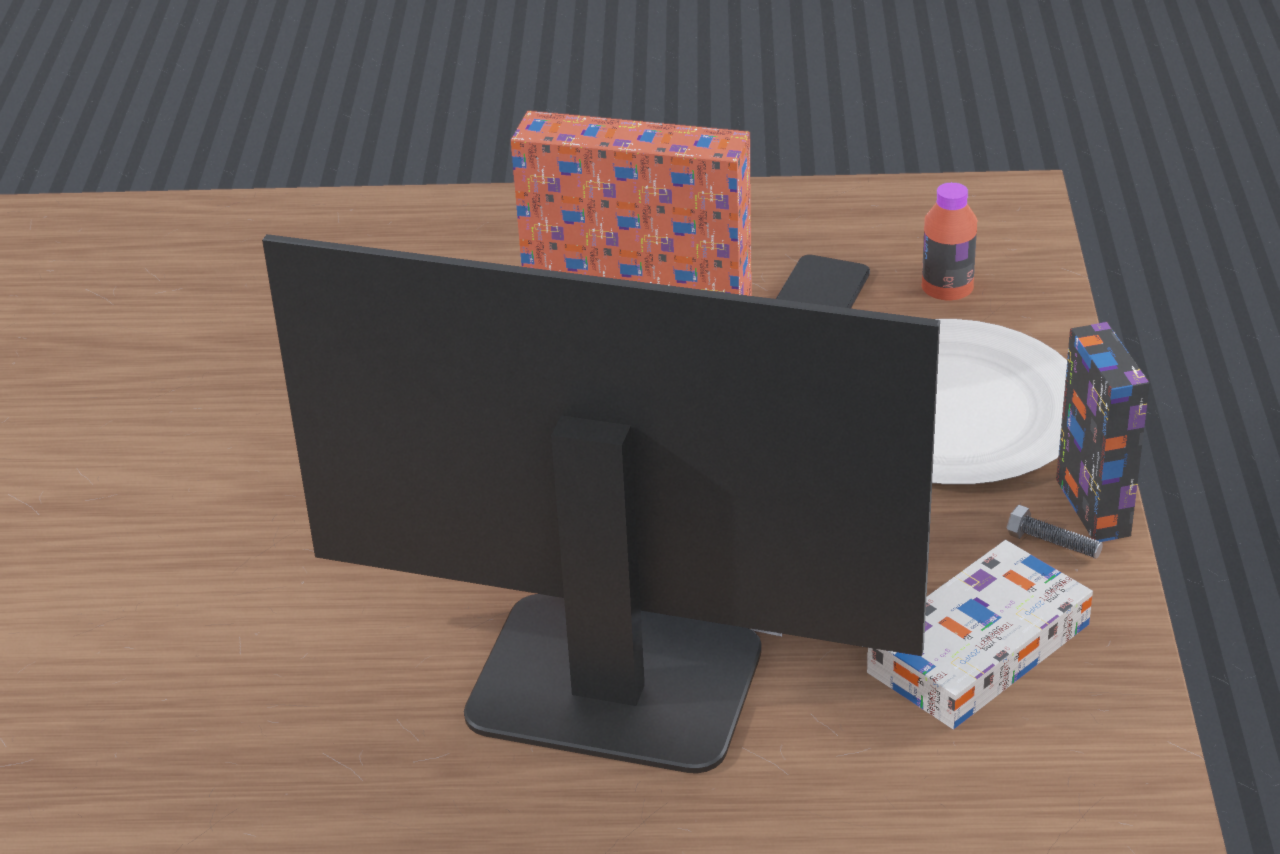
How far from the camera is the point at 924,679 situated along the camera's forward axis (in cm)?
183.7

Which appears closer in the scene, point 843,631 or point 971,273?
point 843,631

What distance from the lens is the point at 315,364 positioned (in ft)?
5.799

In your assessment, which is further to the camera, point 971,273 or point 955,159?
point 955,159

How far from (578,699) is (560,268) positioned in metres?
0.433

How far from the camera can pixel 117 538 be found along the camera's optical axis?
6.792ft

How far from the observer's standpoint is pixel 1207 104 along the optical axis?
13.000 ft

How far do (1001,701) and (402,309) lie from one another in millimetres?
586

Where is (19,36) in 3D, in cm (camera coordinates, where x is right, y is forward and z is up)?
(-117.6, 433.6, 74.0)

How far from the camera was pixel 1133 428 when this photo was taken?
1.940 meters

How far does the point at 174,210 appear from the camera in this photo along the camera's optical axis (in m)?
2.511

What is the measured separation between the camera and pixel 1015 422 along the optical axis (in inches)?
84.52

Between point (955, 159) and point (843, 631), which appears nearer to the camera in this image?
point (843, 631)

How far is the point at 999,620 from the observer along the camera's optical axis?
188.1 centimetres

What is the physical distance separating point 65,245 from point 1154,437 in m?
1.568

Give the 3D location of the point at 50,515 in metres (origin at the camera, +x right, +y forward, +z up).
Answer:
(-0.541, 2.100, -0.081)

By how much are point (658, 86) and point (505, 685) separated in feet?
7.727
